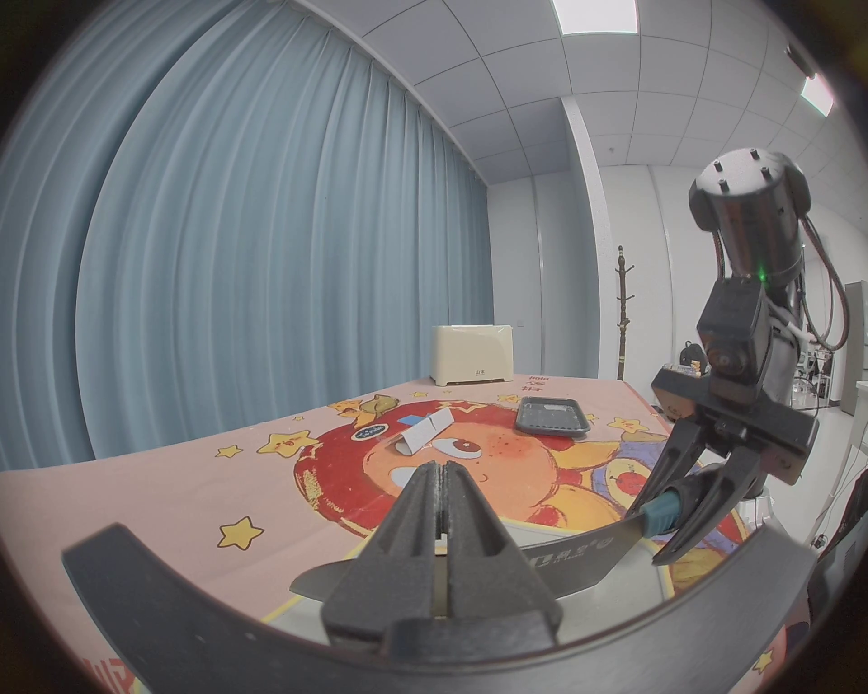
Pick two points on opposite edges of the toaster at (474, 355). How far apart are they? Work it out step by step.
Actual size ≈ 22.8 cm
Edge pixels: (432, 356), (513, 355)
Size in the image = √((513 - 432)² + (356 - 355)²) = 81 px
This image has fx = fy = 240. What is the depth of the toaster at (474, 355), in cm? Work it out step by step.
Depth = focal length · actual size / size in the image = 240 · 22.8 / 81 = 67.6 cm
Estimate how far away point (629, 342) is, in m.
1.965
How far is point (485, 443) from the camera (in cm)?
28.9
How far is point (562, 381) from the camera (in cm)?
62.2
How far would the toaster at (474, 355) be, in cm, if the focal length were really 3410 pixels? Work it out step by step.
Depth = focal length · actual size / size in the image = 3410 · 22.8 / 81 = 959.9 cm
